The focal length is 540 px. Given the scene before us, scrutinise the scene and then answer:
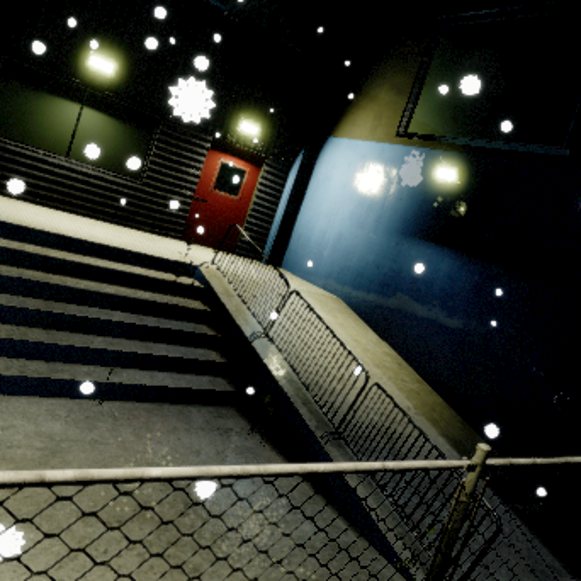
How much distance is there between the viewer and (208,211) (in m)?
12.7

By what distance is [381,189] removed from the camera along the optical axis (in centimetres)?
1148

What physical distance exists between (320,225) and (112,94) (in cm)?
532

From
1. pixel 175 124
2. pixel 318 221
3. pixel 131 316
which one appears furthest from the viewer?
pixel 318 221

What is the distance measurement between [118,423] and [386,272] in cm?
626

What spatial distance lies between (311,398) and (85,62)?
7752mm

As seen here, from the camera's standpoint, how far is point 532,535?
6788 millimetres

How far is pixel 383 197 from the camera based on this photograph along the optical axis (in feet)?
37.4

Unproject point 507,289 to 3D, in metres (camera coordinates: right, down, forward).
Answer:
(3.56, -0.05, 8.75)

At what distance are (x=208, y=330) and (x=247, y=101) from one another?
606 centimetres

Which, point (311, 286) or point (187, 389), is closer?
point (187, 389)

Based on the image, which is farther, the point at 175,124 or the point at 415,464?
the point at 175,124

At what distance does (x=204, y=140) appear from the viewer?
12.0 metres

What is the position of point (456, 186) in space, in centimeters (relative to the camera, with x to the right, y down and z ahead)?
(312, -199, 991)

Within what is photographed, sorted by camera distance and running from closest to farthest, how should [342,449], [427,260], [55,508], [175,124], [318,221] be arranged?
1. [55,508]
2. [342,449]
3. [427,260]
4. [175,124]
5. [318,221]

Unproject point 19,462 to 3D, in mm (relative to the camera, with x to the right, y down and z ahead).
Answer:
(-2452, 1540, 5192)

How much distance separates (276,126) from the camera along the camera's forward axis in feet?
42.2

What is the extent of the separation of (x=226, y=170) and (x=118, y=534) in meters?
9.36

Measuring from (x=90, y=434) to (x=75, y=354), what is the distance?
1.40 m

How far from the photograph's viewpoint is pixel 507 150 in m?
9.16

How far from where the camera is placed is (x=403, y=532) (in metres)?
5.74

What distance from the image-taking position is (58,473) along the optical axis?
1516 millimetres

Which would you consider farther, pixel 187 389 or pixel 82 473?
pixel 187 389
